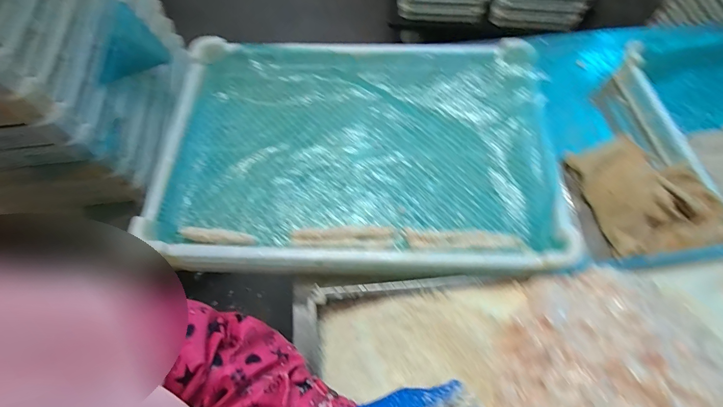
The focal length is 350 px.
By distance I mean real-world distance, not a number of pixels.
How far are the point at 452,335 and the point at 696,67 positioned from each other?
750 mm

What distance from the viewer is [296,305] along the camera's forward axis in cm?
52.8

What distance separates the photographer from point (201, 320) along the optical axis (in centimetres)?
31.3

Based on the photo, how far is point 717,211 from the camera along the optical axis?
0.527m

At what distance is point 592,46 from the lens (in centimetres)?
77.0

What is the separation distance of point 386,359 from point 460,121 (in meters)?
0.397

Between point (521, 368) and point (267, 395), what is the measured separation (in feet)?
0.962

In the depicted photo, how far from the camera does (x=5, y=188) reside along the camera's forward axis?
2.515ft

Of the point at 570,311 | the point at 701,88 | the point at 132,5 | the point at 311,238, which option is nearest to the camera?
the point at 570,311

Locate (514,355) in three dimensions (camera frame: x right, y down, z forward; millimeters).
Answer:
(183, 182, 419)

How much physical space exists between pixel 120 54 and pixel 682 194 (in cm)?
116.3

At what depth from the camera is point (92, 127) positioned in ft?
2.361

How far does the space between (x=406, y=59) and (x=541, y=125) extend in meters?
0.256

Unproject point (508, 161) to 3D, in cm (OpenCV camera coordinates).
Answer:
(23.0, -6.6, 54.8)

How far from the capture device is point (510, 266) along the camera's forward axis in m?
0.452

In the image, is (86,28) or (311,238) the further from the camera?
(86,28)

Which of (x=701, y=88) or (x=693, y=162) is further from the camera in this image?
(x=701, y=88)

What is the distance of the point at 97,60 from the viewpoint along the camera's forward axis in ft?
2.473

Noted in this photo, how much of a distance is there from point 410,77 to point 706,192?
0.503 metres

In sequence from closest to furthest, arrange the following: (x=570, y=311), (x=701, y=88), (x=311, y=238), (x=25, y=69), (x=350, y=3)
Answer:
(x=570, y=311) < (x=311, y=238) < (x=25, y=69) < (x=701, y=88) < (x=350, y=3)

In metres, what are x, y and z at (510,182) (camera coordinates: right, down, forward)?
(0.227, -0.031, 0.534)

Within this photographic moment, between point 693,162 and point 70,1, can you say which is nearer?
point 693,162

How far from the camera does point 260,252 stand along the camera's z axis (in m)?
0.475
